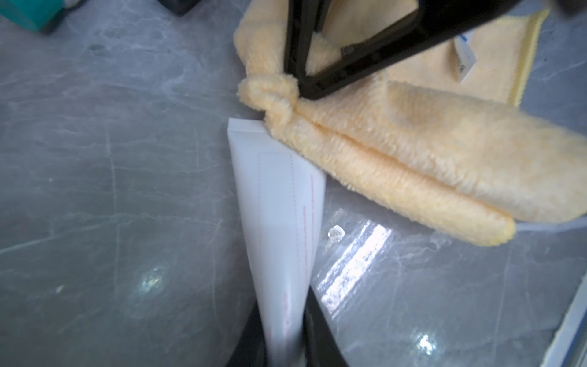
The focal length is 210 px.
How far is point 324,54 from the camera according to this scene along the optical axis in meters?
0.090

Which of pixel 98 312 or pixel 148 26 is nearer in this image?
pixel 98 312

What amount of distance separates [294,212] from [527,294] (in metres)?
0.135

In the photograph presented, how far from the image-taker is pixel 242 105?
0.108m

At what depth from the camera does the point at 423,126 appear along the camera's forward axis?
77 mm

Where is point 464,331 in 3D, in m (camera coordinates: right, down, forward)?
(0.088, 0.071, 0.103)

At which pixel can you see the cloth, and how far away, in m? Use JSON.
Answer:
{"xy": [396, 165], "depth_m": 0.083}

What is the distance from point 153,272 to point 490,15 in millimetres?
142

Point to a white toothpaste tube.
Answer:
(279, 222)

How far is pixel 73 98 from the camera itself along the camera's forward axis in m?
0.099

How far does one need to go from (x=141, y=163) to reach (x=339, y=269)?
0.353 ft

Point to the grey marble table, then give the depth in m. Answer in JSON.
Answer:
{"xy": [111, 190], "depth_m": 0.095}

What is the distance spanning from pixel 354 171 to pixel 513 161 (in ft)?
0.179

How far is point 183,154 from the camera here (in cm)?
10.1

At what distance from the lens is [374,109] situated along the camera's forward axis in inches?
3.18

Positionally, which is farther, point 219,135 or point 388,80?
point 219,135

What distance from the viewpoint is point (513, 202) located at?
0.237ft

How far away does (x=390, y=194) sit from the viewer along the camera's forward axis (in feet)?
0.276

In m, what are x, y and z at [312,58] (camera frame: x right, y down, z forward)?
(0.011, -0.051, 0.092)
